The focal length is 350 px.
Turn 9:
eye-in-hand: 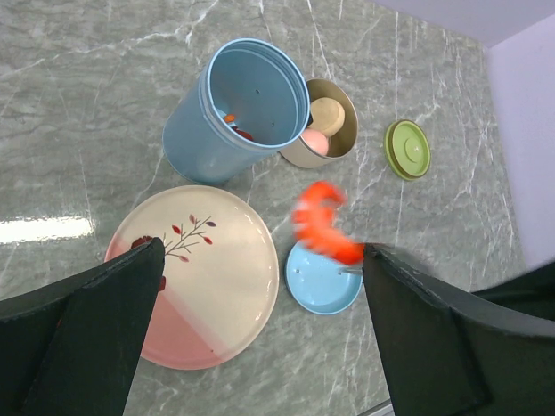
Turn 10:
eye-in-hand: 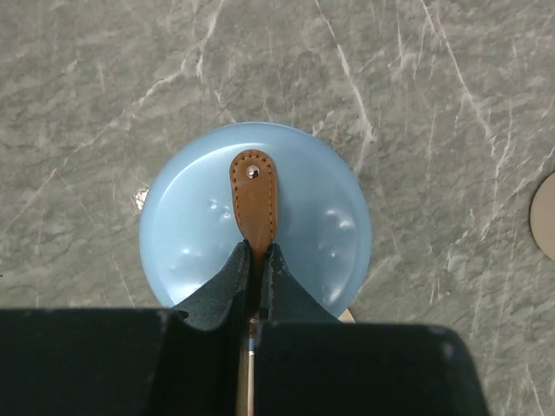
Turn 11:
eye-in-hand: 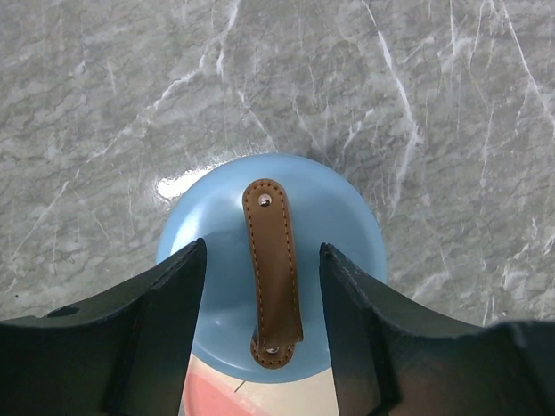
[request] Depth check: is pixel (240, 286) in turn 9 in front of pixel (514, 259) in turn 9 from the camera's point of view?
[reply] Yes.
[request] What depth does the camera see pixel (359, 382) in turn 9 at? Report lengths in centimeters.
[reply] 51.9 cm.
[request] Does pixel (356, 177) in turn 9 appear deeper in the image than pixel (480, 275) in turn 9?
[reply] No.
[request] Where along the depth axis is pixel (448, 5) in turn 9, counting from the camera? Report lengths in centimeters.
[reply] 73.4 cm.
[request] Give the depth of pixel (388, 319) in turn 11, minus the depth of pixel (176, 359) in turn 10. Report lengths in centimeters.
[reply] 3.4 cm.
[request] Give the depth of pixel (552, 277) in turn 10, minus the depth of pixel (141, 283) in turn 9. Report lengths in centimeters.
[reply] 25.7 cm.
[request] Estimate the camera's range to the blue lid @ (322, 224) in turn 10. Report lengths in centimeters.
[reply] 15.4 cm.
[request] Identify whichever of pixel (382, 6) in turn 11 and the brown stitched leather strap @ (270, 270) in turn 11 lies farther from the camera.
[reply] Pixel (382, 6) in turn 11.
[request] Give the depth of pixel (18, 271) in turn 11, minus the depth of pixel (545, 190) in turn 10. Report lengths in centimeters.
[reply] -5.1 cm.
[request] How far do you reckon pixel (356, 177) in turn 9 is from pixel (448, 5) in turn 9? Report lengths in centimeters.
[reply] 46.8 cm.
